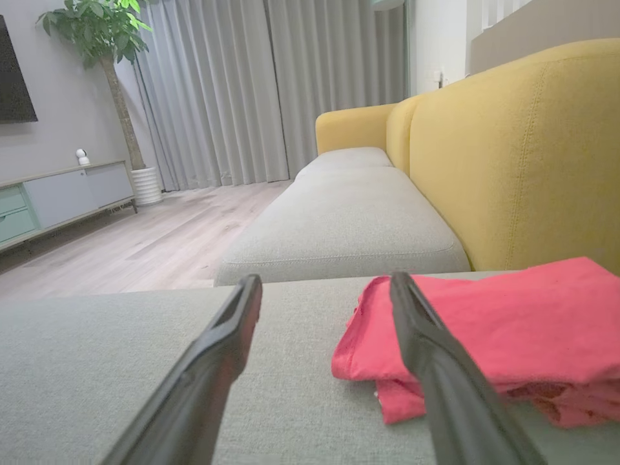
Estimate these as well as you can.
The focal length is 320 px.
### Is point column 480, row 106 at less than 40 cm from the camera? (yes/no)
no

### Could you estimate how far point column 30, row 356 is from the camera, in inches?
14.5 in

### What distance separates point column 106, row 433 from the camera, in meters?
0.247 m

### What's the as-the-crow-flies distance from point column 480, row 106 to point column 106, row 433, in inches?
30.5 in

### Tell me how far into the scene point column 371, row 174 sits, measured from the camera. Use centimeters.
139.0 cm

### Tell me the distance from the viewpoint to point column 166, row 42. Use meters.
3.709 m

